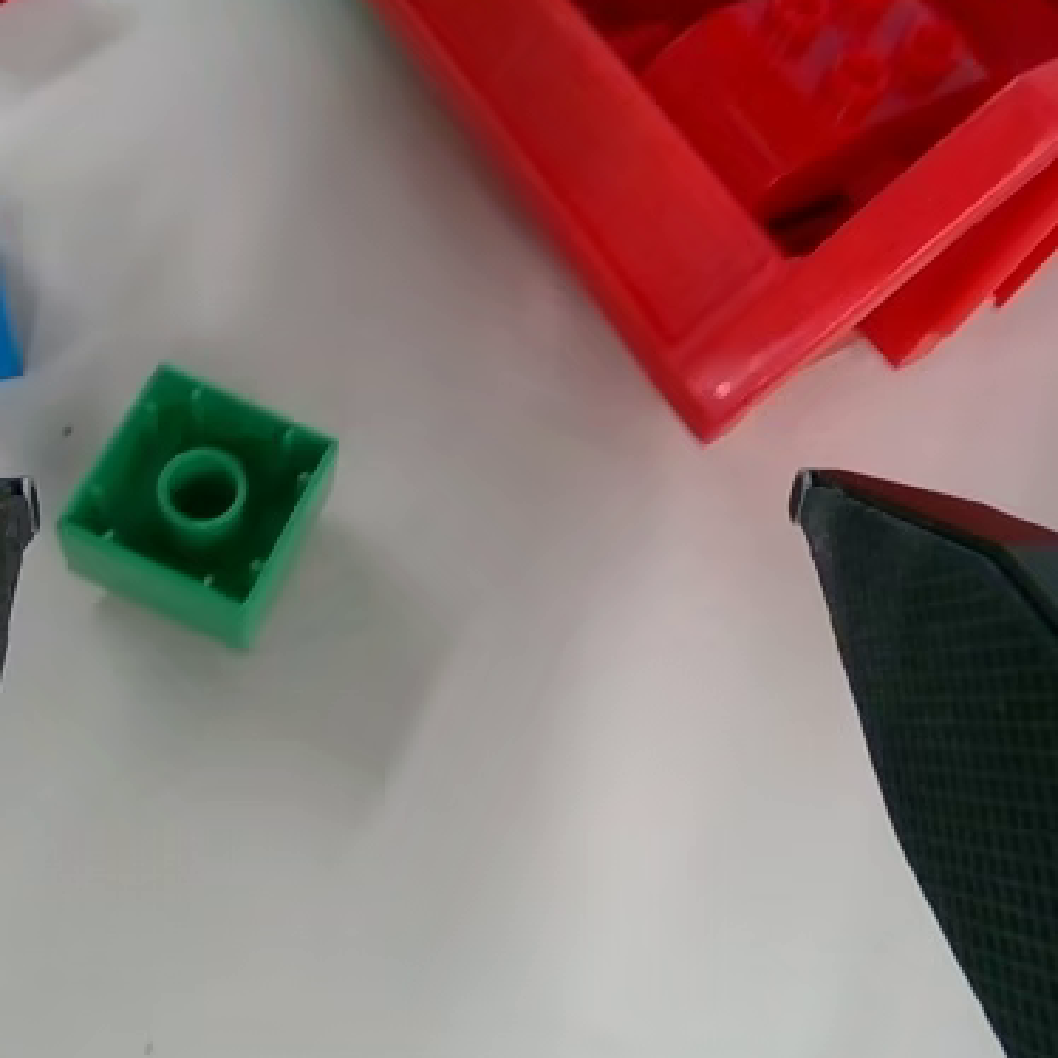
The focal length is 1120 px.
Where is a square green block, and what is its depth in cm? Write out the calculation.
Pixel: (193, 513)
Opposite edges: (147, 603), (242, 401)
Size in pixels = sqrt((242 - 147)**2 + (603 - 401)**2) = 223 px
True size ~ 3.4 cm
Distance from the camera = focal length * true size / size in pixels = 1120 * 3.4 / 223 = 17.1 cm
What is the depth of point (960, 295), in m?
0.182
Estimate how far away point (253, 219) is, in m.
0.218
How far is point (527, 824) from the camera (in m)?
0.169
